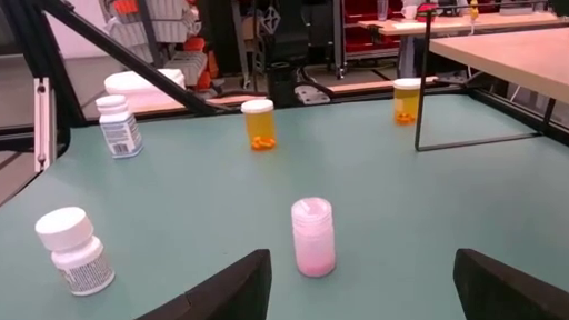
Determine the physical width of the small pink translucent bottle at (311, 237). Answer in centimeters. A rough figure will do. Digits only. -> 3
How long is the small pink translucent bottle at (311, 237) in reality (centimeters)? A rough figure will do. Digits only. -> 7
